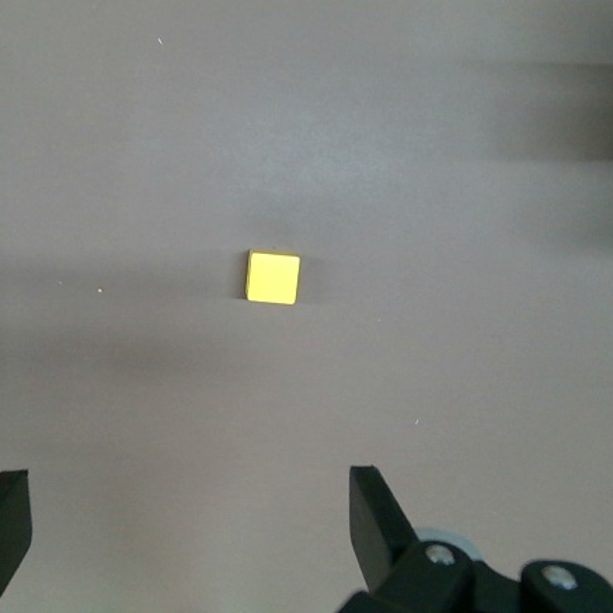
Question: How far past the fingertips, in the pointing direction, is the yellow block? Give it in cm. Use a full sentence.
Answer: The remaining forward travel before the fingers are even with the yellow block is 39.4 cm.

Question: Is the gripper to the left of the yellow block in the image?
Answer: yes

